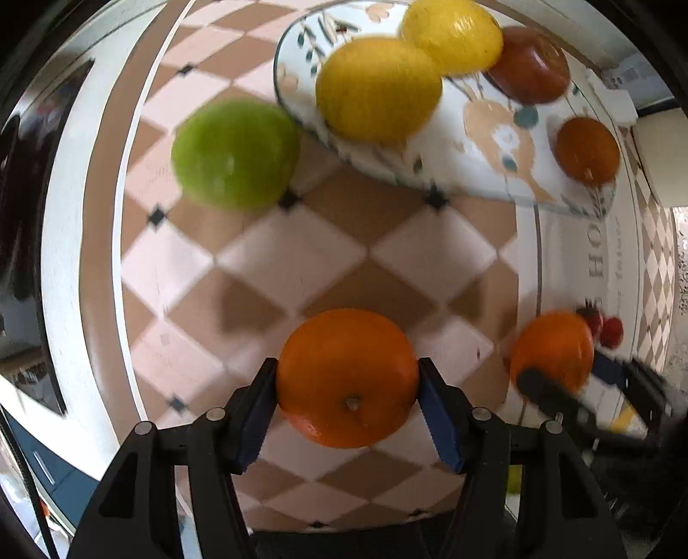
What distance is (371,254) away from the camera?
0.132m

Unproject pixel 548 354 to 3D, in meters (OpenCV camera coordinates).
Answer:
(0.099, 0.031, 0.099)

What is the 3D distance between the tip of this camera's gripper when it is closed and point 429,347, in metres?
0.047

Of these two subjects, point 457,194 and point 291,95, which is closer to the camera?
point 291,95

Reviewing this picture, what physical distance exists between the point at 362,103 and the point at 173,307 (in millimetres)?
138

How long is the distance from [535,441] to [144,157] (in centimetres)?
24.1

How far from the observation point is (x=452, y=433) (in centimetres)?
6.6

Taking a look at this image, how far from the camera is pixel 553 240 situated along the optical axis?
0.141 m

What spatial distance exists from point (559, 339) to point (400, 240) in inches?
3.96

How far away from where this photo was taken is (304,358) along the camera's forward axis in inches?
3.46

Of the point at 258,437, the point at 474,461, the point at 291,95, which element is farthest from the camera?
the point at 291,95

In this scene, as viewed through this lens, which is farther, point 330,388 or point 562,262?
point 562,262

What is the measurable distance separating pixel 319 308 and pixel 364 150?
0.083m

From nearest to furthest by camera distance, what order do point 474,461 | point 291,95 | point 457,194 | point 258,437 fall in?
point 474,461
point 258,437
point 291,95
point 457,194

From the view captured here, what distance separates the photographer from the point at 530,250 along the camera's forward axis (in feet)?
0.458

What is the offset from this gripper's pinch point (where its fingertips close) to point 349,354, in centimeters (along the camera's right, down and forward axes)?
(0.1, -1.3, -4.0)

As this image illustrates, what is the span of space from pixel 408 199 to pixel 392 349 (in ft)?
0.264

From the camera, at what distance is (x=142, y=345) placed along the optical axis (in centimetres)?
12.5

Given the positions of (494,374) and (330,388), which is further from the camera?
(494,374)

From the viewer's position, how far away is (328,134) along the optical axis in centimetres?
11.6

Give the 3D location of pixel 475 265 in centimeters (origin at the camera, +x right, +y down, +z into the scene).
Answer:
(7.3, -1.5, 13.7)

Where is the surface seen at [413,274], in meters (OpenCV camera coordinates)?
(0.035, -0.009, 0.135)

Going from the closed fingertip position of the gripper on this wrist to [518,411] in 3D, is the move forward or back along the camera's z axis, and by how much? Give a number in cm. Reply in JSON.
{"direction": "forward", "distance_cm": 1.9}

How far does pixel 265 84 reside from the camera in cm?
11.8

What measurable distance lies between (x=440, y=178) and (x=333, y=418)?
12.1 cm

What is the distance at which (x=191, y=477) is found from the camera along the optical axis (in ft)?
0.142

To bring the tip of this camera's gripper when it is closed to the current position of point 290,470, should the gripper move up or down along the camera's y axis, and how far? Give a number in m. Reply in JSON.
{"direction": "down", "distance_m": 0.080}
